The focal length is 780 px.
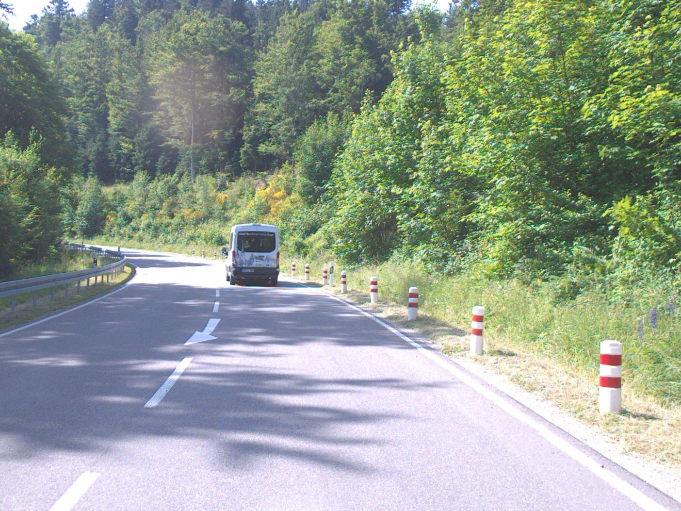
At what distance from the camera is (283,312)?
19.5m

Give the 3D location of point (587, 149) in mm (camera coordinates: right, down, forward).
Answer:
(5471, -2230, 17538)

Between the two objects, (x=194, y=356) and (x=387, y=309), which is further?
(x=387, y=309)

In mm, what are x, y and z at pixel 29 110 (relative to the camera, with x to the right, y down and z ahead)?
(-24441, -10859, 60839)

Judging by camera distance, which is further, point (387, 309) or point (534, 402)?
point (387, 309)

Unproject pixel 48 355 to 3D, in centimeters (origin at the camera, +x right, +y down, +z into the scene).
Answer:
(-431, 141, 1146)

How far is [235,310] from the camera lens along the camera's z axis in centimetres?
2004

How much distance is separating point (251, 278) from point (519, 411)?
24264 millimetres

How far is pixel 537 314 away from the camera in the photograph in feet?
48.1

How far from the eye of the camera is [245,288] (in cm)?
3080

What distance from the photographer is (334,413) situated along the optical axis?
759 cm

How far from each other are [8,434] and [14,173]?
34.6 metres

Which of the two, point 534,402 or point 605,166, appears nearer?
point 534,402

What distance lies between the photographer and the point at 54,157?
208 ft

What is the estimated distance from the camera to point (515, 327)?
1537cm

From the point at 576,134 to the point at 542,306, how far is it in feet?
17.7

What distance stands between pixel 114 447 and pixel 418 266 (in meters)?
24.1

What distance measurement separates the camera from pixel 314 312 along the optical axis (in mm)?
19759

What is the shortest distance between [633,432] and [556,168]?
1295cm

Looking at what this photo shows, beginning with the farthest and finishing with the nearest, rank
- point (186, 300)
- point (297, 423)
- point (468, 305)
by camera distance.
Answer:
point (186, 300)
point (468, 305)
point (297, 423)

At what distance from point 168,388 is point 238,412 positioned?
1.49 m

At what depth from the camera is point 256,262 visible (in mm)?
31507

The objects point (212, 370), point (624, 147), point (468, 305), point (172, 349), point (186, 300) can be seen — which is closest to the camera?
point (212, 370)
